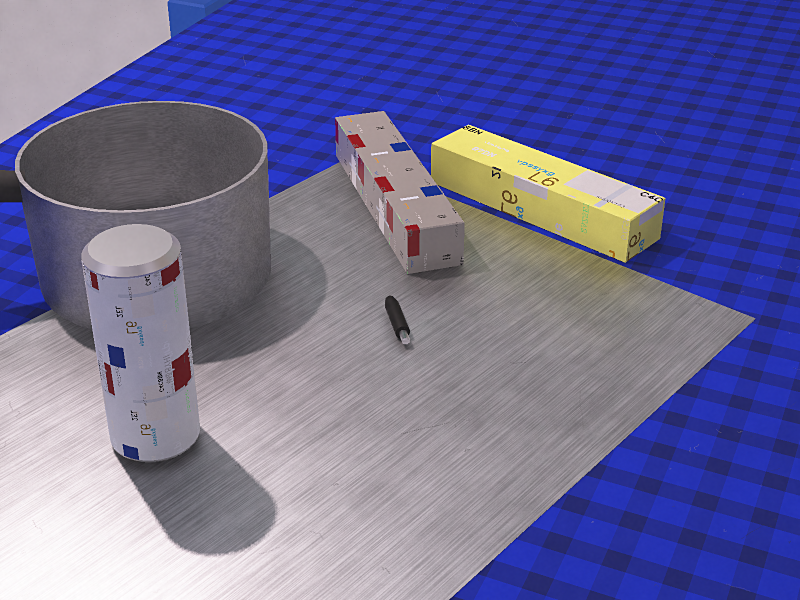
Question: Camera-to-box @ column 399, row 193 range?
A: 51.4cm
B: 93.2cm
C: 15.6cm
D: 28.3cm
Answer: B

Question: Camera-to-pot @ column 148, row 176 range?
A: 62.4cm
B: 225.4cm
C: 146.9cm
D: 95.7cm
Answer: D

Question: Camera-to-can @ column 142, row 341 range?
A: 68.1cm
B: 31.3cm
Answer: A

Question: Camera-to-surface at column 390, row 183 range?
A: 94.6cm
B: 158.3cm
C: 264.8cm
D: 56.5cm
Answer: A

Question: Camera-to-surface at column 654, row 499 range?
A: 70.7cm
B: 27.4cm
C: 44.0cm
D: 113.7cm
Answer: A

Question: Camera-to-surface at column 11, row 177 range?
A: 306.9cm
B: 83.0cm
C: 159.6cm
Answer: B

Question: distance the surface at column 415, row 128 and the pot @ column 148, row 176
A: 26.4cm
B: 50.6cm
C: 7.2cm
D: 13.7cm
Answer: A

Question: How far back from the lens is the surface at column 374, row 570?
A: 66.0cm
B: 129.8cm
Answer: A

